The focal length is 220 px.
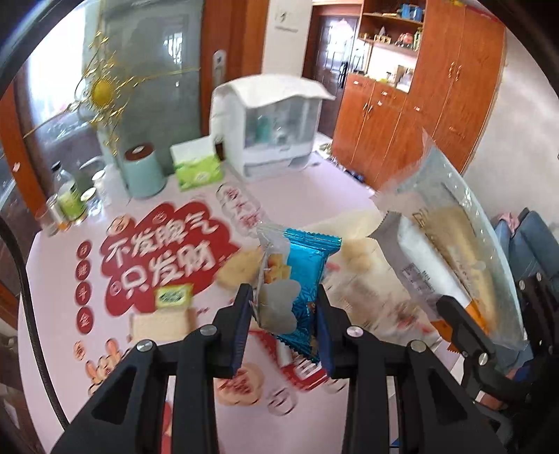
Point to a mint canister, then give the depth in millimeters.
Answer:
(143, 173), 471 millimeters

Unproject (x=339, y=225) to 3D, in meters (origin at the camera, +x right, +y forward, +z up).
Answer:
(0.127, 0.434, 0.023)

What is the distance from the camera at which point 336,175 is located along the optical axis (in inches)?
27.48

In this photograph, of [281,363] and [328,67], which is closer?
[281,363]

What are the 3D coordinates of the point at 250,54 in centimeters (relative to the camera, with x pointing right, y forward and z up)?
(-8.2, 46.0, 53.9)

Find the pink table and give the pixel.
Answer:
(56, 265)

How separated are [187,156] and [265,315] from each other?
1.865 ft

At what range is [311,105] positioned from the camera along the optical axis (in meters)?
0.52

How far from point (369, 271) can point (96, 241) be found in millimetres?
668

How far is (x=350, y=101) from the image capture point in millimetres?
1757

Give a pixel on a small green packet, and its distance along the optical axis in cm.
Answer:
(173,297), 33.6 cm

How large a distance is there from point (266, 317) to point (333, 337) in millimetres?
39

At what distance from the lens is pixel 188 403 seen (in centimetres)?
4.3

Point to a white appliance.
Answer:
(269, 129)

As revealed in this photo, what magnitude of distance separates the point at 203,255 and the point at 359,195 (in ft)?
1.59

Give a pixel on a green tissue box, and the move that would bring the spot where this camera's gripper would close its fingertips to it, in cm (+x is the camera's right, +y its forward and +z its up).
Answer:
(197,171), offset (-21.9, 41.1, 21.3)

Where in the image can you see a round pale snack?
(239, 269)

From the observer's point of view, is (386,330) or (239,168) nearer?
(386,330)

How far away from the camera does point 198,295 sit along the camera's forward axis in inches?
14.36

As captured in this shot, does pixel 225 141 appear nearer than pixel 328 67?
Yes

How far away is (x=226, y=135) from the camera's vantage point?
55.7 cm

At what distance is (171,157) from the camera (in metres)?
0.58

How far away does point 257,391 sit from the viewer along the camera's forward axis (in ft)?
0.87
